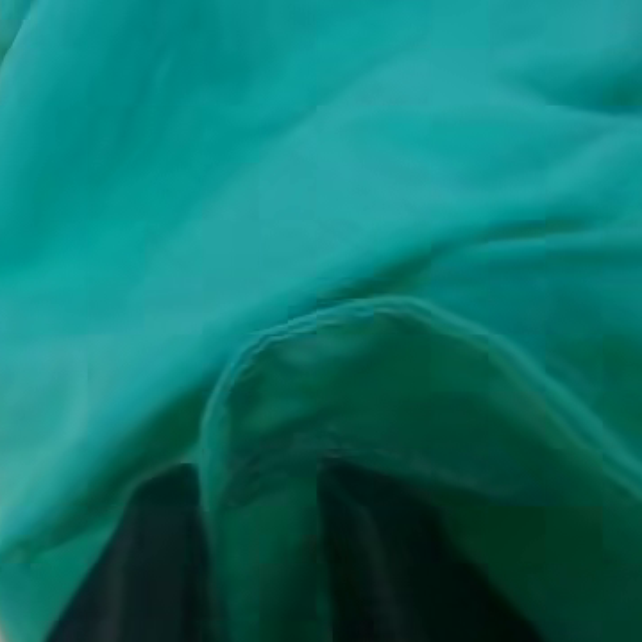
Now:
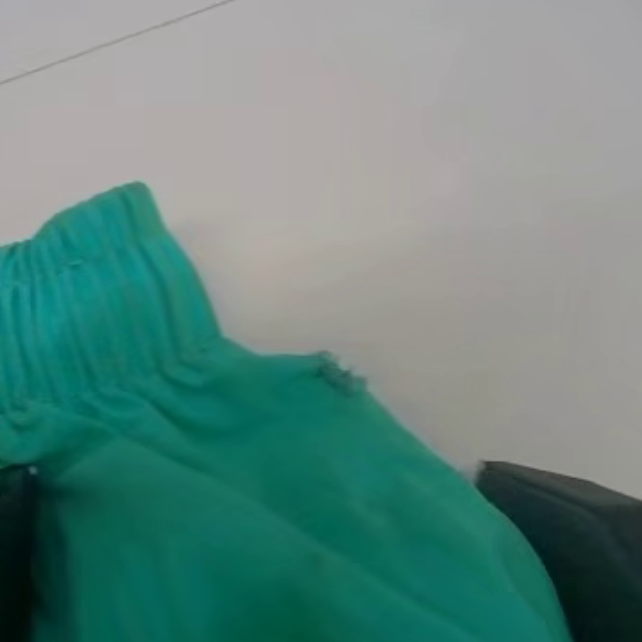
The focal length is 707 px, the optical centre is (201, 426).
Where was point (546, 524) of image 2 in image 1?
on the gripper
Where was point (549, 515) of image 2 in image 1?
on the gripper
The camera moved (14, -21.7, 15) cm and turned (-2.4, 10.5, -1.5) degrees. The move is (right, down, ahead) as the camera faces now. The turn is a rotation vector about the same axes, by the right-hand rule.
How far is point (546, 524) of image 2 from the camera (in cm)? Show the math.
Match in image 1: it moves with the camera, so can't triangulate
Estimated depth ≈ 8.2 cm
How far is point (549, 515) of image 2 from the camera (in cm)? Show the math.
Match in image 1: it moves with the camera, so can't triangulate
Estimated depth ≈ 8.2 cm
